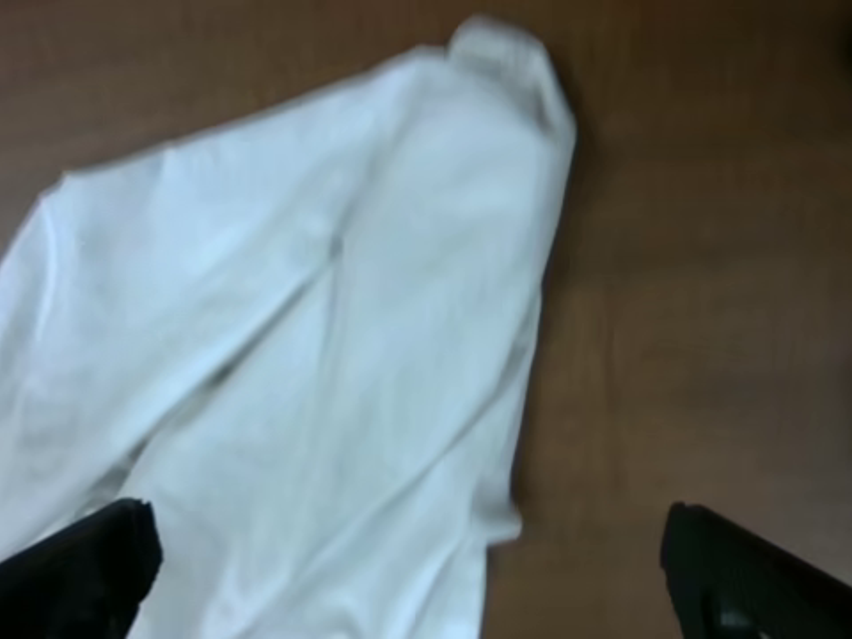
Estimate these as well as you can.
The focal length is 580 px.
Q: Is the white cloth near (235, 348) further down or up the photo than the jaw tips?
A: up
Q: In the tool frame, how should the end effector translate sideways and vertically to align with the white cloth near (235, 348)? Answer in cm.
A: 8.4 centimeters to the left, 5.6 centimeters down
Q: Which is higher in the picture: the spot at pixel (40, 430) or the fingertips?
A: the spot at pixel (40, 430)
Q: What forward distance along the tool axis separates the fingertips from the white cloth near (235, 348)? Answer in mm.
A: 170 millimeters
